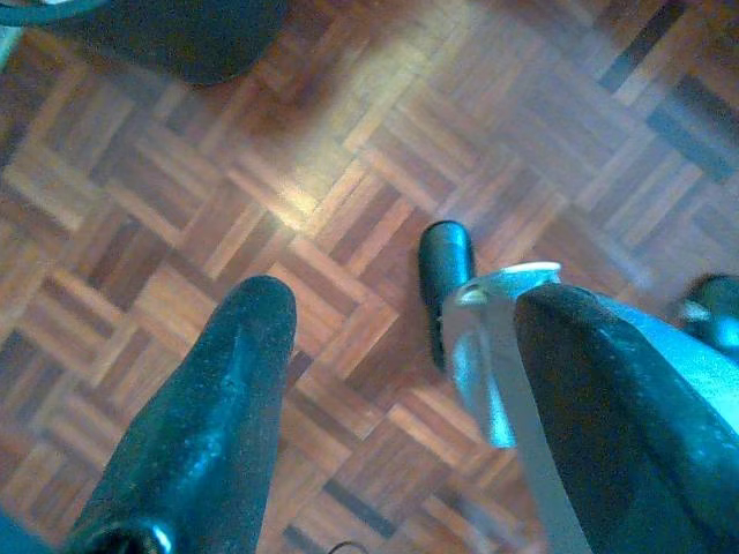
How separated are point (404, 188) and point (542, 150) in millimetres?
181

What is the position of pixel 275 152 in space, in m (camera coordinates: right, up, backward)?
(-0.128, 0.162, -0.614)

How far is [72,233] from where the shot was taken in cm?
65.1

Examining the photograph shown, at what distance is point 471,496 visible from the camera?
2.189 feet

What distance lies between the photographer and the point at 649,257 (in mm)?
601

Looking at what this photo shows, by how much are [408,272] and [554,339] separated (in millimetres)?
545

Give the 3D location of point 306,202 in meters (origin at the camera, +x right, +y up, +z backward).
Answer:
(-0.088, 0.097, -0.622)

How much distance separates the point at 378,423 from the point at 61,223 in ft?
1.738

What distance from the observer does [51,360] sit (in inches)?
26.87

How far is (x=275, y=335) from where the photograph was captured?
0.082 metres

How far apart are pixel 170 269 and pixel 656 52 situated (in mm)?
689

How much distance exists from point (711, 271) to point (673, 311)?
6.8 centimetres

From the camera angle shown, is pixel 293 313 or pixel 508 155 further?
pixel 508 155

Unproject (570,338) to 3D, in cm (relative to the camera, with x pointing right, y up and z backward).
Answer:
(3.3, -1.1, -7.7)

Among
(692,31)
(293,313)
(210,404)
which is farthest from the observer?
(692,31)

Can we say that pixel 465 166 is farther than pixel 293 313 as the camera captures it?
Yes

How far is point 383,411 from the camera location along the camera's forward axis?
0.660m

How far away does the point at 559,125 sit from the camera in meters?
0.582

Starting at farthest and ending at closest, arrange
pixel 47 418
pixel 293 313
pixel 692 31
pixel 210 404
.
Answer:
pixel 47 418, pixel 692 31, pixel 293 313, pixel 210 404

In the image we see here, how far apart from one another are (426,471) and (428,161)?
1.436 ft

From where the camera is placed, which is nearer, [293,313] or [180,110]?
[293,313]

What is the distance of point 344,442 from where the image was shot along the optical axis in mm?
673

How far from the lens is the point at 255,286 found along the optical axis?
9.2 cm
